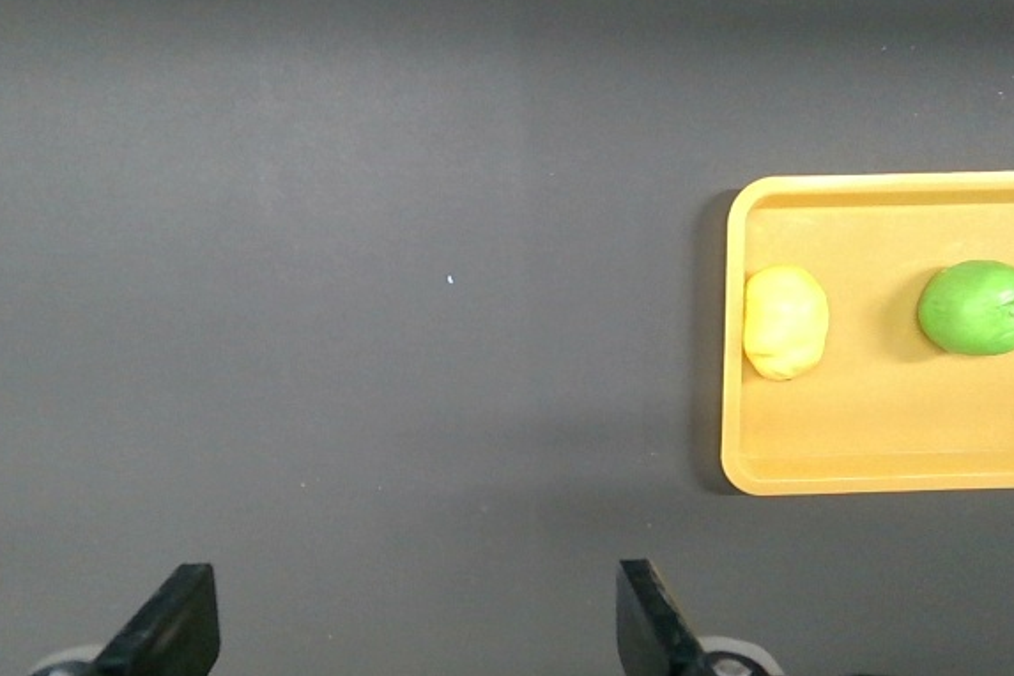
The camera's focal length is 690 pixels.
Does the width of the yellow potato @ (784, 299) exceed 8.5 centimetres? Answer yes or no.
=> no
